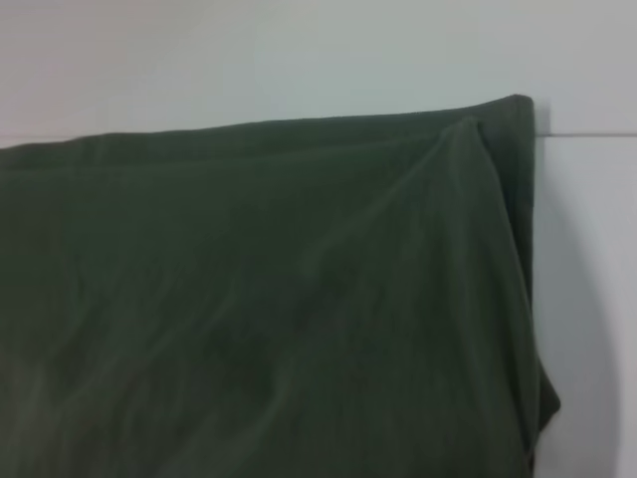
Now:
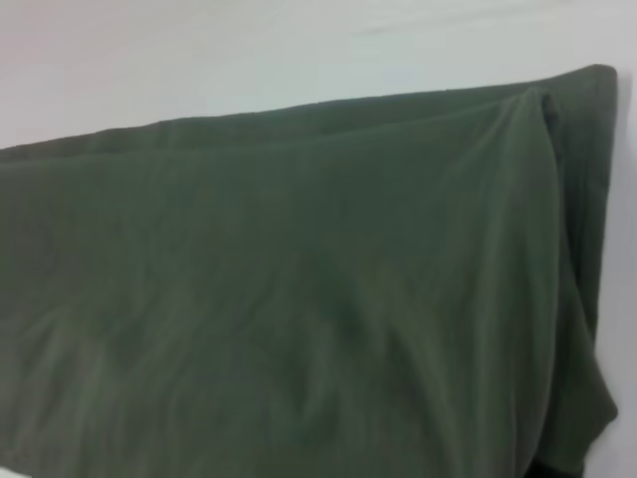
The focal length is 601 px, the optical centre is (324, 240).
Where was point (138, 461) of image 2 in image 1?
out of view
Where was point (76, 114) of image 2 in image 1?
out of view
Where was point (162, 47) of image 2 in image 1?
[72, 116]
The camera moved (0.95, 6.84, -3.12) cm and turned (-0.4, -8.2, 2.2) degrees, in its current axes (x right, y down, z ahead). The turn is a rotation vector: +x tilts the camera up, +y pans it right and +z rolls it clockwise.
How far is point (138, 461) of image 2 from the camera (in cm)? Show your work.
Match in image 1: out of view, so can't triangulate
Depth ≈ 28.9 cm
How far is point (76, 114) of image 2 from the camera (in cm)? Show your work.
Match in image 1: out of view, so can't triangulate
Depth ≈ 48.6 cm
